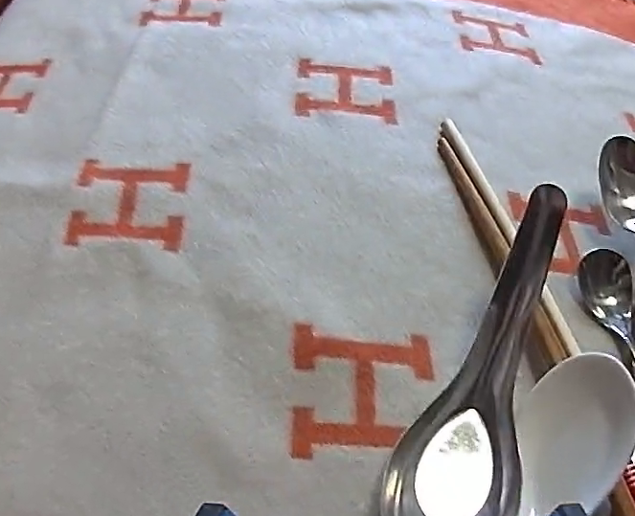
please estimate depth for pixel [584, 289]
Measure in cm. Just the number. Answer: 20.6
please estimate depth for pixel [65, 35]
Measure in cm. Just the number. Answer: 29.1
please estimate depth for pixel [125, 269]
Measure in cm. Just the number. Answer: 20.4
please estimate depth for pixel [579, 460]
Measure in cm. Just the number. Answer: 15.6
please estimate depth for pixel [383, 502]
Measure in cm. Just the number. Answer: 15.6
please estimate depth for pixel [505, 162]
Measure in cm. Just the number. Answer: 25.0
